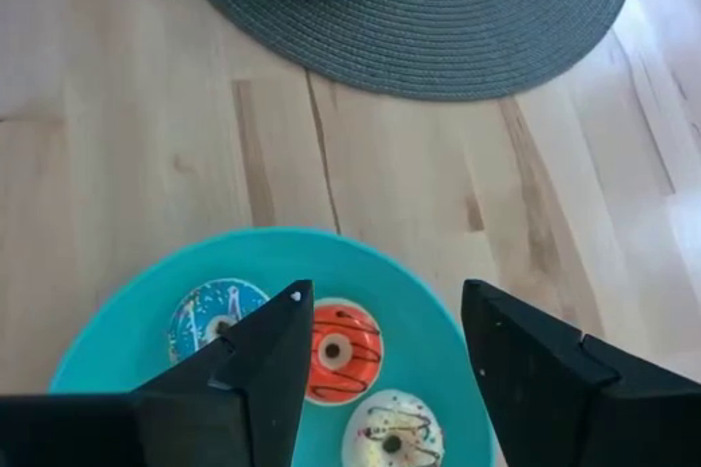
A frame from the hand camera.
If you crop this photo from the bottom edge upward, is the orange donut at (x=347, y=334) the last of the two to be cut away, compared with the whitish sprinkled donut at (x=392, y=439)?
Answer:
yes
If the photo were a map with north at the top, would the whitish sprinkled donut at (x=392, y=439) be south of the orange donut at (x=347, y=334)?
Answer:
yes
